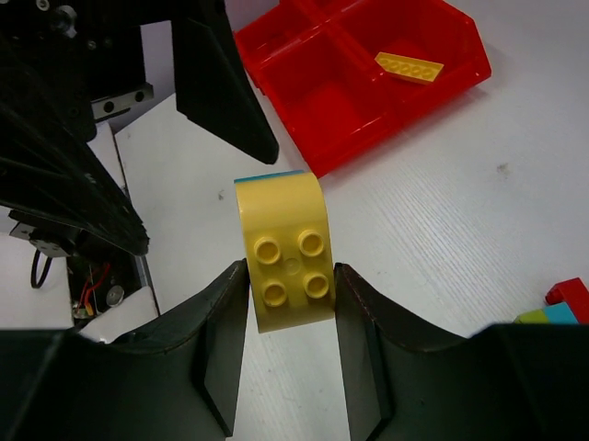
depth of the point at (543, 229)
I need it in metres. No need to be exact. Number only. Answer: 0.35
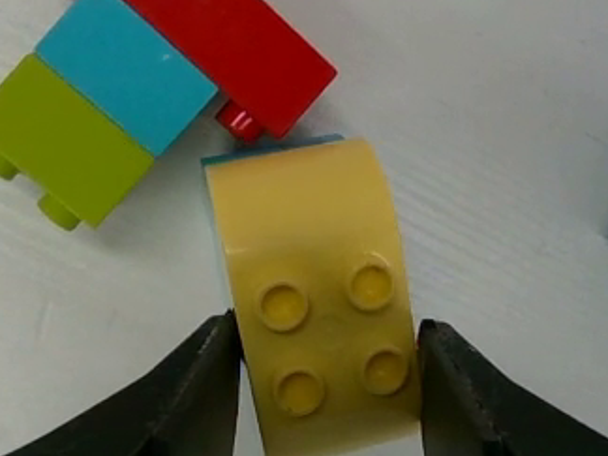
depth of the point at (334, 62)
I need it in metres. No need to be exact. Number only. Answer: 0.18
